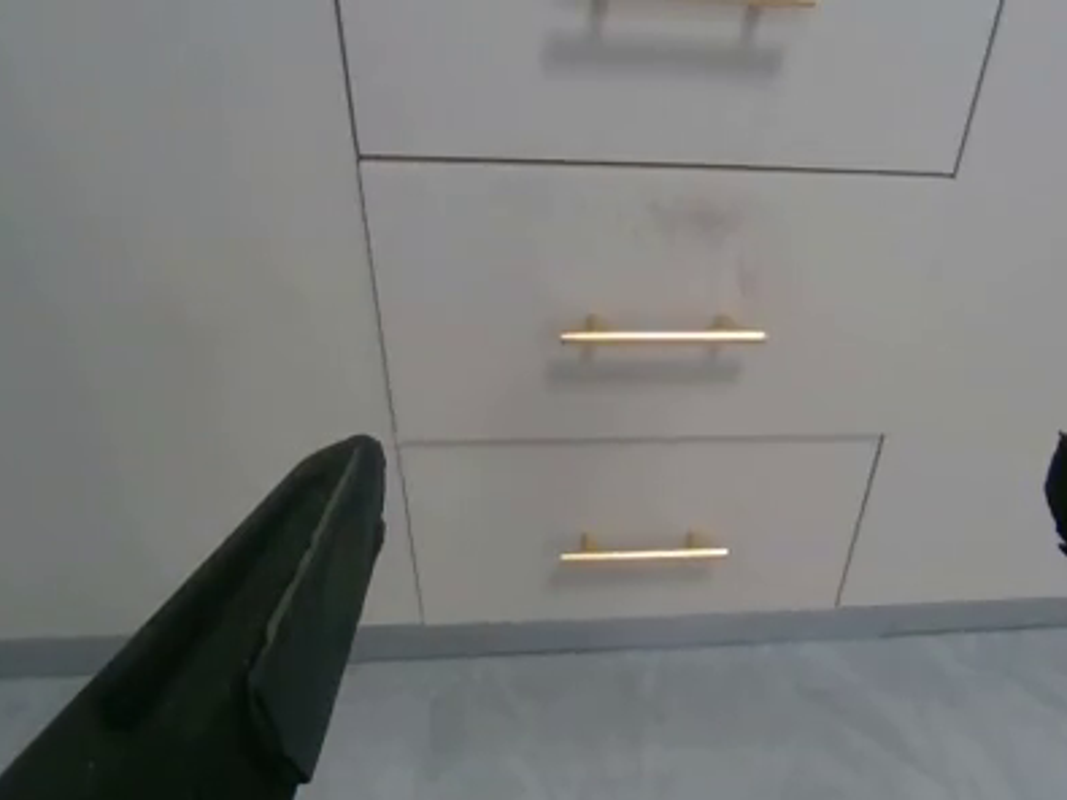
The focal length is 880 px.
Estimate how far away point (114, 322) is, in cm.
59.5
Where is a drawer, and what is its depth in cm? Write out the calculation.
Pixel: (509, 501)
Endpoints: (414, 535), (854, 521)
Apparent size = sqrt((854 - 414)^2 + (535 - 521)^2) = 440 px
True size ≈ 37.9 cm
Depth = focal length * true size / apparent size = 880 * 37.9 / 440 = 75.8 cm
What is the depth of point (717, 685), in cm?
89.5
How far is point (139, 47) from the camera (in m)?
0.491
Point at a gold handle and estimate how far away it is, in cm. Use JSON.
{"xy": [700, 552], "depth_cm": 75.5}
